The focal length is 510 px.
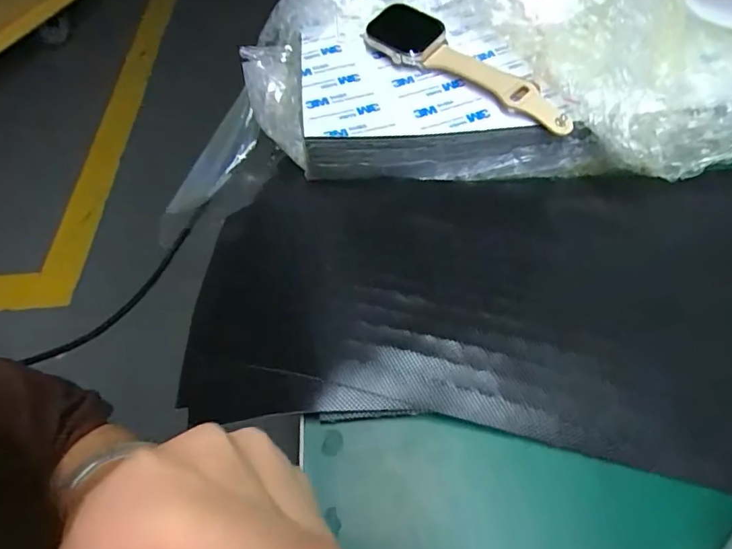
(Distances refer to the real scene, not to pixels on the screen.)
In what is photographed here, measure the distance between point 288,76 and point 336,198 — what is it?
3.25 inches

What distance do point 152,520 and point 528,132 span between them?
0.245 meters

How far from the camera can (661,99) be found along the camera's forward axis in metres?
0.250

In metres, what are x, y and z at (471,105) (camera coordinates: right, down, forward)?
(0.057, -0.091, 0.272)

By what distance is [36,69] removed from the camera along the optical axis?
1.498 meters

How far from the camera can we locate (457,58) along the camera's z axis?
0.946ft

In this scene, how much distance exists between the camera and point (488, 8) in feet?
0.935

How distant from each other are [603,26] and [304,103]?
159 mm

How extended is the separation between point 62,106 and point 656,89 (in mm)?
1743

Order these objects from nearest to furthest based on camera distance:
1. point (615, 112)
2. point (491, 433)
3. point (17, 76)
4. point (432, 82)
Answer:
point (491, 433)
point (615, 112)
point (432, 82)
point (17, 76)

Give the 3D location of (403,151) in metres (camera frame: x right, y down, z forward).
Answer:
(0.020, -0.066, 0.272)

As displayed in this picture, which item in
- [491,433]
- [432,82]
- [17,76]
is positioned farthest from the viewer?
[17,76]

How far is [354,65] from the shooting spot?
294 millimetres

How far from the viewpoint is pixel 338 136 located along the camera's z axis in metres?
0.262

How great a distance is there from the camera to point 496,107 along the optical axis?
10.57 inches

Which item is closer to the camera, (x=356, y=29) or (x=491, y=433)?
(x=491, y=433)

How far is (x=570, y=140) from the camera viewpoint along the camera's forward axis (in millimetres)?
267

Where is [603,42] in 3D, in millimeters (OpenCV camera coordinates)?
(122, -119, 259)

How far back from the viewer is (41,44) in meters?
1.488

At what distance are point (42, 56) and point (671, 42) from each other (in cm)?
178.8

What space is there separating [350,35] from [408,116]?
76 mm

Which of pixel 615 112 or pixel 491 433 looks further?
pixel 615 112

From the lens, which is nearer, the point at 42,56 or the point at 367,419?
the point at 367,419
